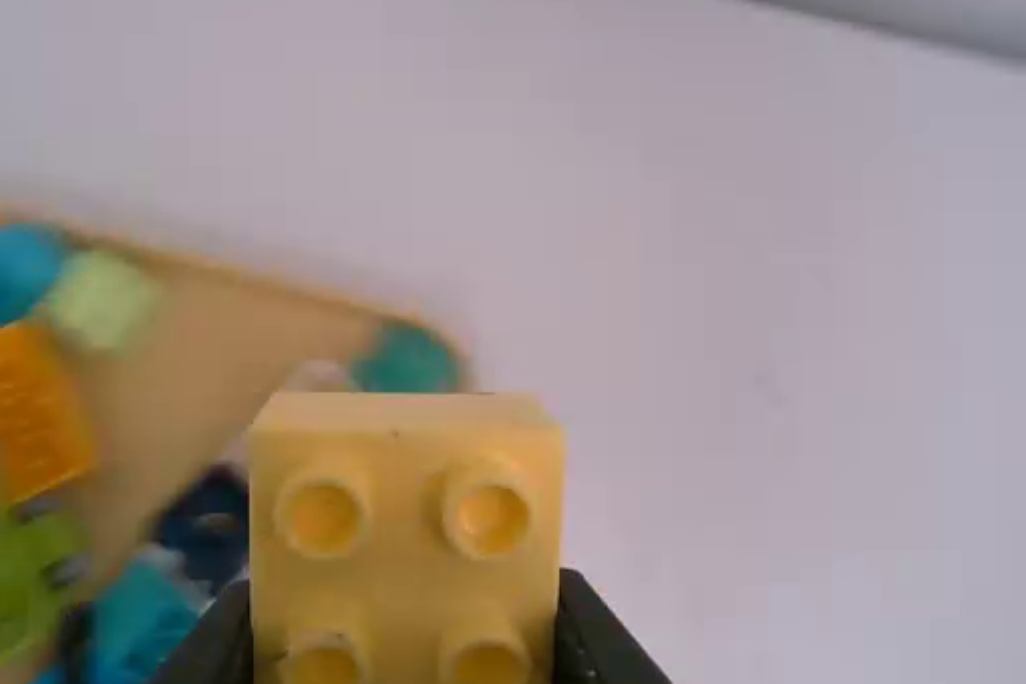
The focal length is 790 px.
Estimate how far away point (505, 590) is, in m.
0.082
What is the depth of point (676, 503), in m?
0.311
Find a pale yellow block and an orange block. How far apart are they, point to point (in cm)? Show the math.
Pale yellow block: pixel (407, 509), depth ≈ 8.1 cm
Orange block: pixel (27, 417), depth ≈ 29.1 cm
Gap across the image ≈ 14.0 cm
Depth gap = 29.1 - 8.1 = 21.0 cm
Total distance = √(gap across the image² + depth gap²) = √(14.0² + 21.0²) = 25.2 cm
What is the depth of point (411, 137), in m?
0.348
